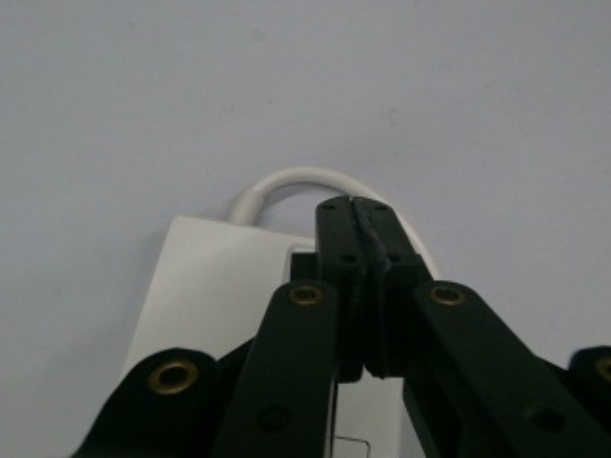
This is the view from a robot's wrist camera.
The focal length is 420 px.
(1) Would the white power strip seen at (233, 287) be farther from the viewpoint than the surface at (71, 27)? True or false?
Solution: false
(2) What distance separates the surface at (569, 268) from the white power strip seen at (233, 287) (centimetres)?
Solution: 14.1
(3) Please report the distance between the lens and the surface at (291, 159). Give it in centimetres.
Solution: 18.7
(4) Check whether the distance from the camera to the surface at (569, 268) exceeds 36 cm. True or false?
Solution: false
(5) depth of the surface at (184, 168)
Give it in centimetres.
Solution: 18.3
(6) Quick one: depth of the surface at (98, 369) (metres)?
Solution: 0.148
